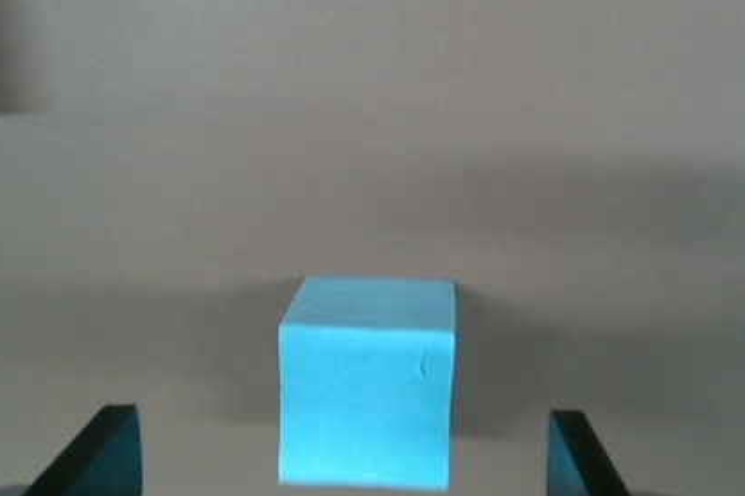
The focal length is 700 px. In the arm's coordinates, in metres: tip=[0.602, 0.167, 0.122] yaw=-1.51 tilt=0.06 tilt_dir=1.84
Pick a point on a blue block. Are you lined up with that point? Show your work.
Blue block: pixel (365, 344)
Going straight down, the gripper lands at: (377, 305)
Error right in the image ≈ -0.004 m
Error up in the image ≈ -0.009 m
Image right, in the arm's axes = (cos(yaw), sin(yaw)) = (cos(-1.51), sin(-1.51)) = (0.061, -0.998)
Image up, in the arm's axes = (-sin(yaw), cos(yaw)) = (0.998, 0.061)
Move = error right × image right + error up × image up = -0.004 × (0.061, -0.998) + (-0.009) × (0.998, 0.061) = (-0.009, 0.003) m
Target = tip + move = (0.602, 0.167) + (-0.009, 0.003) = (0.593, 0.170) m
Length of the move = √((-0.009)² + 0.003²) = 0.009 m
Lined up (within 0.02 m)? 0.009 < 0.02, so yes
